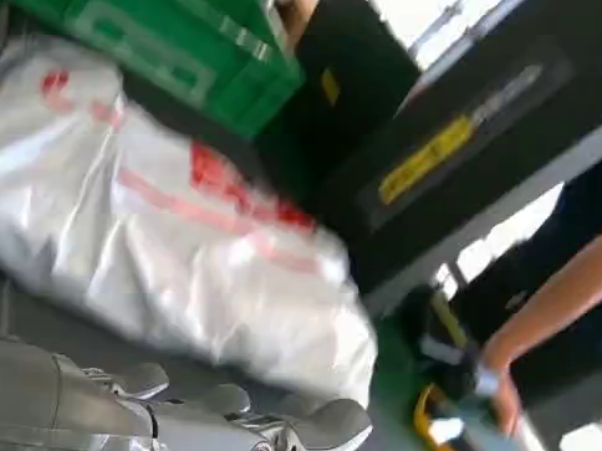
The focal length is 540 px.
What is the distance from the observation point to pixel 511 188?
0.455 metres

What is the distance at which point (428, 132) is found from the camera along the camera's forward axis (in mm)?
522

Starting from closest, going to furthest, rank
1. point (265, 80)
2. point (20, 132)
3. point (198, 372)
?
point (20, 132) < point (198, 372) < point (265, 80)

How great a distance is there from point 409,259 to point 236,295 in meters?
0.212

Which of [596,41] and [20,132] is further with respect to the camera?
[596,41]

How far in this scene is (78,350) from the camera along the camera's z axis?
30.0 centimetres

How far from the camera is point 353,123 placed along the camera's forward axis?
0.819m

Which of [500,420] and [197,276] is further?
[500,420]

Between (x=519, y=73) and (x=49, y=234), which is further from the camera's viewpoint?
(x=519, y=73)

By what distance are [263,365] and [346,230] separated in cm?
23.8

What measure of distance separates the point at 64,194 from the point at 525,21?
40.1 centimetres

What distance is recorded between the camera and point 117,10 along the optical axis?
0.611 meters

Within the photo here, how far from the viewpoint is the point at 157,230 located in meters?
0.328

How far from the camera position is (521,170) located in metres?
0.453

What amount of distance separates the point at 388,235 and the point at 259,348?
22.3 centimetres

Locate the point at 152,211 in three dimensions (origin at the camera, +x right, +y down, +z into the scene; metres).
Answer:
(-0.094, -0.009, 0.332)

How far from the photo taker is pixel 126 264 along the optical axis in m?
0.303

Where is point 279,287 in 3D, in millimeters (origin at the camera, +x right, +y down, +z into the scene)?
(-16, 43, 369)

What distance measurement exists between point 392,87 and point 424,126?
0.789 feet

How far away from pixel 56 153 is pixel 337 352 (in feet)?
0.722

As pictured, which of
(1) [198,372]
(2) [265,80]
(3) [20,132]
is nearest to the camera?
(3) [20,132]

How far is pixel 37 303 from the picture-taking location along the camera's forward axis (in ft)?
0.985

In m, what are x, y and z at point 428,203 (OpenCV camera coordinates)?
(0.112, -0.019, 0.503)
